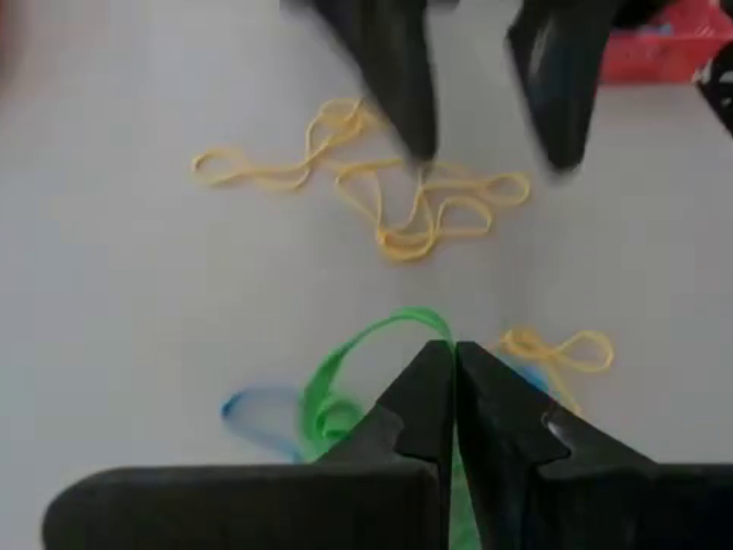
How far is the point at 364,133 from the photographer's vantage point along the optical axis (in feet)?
1.239

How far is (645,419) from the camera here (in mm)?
276

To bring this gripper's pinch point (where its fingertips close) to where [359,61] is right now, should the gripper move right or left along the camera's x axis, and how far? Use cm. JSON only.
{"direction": "left", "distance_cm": 2.1}

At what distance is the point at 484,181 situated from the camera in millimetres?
363

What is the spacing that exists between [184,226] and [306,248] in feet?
0.253

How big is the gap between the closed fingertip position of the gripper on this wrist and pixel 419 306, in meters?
0.195

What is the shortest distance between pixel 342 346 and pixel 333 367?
0.013 meters

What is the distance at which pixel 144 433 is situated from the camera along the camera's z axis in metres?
0.252

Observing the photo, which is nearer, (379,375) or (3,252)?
(379,375)

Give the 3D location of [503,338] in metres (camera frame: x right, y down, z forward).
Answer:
(0.083, 0.039, 0.296)

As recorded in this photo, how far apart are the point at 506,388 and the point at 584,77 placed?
103 millimetres

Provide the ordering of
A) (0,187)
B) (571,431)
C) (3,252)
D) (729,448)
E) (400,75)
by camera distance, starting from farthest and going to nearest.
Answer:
(0,187)
(3,252)
(729,448)
(400,75)
(571,431)

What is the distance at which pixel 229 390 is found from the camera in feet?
0.874

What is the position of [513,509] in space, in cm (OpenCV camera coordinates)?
(1.9, 3.1, 6.3)

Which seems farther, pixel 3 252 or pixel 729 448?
pixel 3 252

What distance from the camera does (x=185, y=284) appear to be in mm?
298

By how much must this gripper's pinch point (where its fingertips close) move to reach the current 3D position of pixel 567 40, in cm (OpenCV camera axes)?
(4.1, -9.0, 3.4)

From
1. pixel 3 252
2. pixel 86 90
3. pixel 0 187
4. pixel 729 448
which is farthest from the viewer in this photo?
pixel 86 90

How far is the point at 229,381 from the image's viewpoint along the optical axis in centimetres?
26.9

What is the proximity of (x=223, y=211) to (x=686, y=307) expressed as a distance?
317mm

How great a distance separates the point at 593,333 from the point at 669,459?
82 millimetres

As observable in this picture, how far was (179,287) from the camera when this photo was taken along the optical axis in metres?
0.296

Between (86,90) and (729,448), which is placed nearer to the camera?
(729,448)

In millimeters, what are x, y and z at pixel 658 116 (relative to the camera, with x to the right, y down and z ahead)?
(266, -144, 429)

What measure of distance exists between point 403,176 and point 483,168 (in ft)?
0.207

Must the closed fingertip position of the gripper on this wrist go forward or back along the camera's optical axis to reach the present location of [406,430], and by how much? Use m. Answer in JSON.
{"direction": "back", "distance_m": 0.042}

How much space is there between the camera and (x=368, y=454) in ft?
0.198
